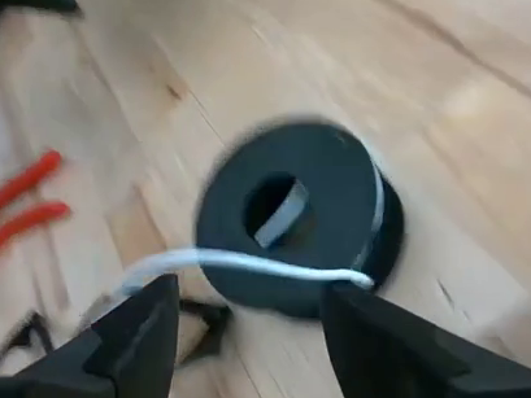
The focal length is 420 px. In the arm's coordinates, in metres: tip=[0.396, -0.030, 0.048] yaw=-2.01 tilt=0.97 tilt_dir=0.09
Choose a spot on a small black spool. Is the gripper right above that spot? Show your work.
Small black spool: at (301, 173)
Going straight down, the gripper lands at: (300, 308)
Offset right in the image ~ 0.007 m
Offset up in the image ~ 0.044 m
Image right, in the arm's axes = (cos(yaw), sin(yaw)) = (cos(-2.01), sin(-2.01)) = (-0.425, -0.905)
Image up, in the arm's axes = (-sin(yaw), cos(yaw)) = (0.905, -0.425)
Move = offset right * image right + offset up * image up = 0.007 * (-0.425, -0.905) + 0.044 * (0.905, -0.425) = (0.037, -0.025) m
Goal = tip + move = (0.396, -0.030) + (0.037, -0.025) = (0.433, -0.055) m
Length of the move = sqrt(0.037**2 + (-0.025)**2) = 0.045 m
Lined up (within 0.02 m)? 0.045 >= 0.02, so no
